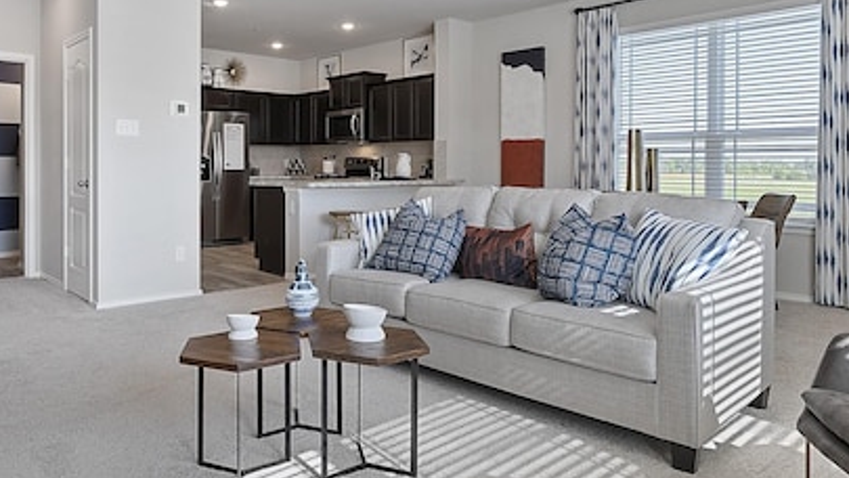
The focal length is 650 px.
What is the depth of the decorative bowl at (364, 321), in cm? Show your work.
Endpoints: (343, 312), (386, 312)
Actual size ≈ 15.6 cm
Size in the image = 386 − 343 = 43 px
Depth = focal length × actual size / size in the image = 650 × 15.6 / 43 = 235.8 cm
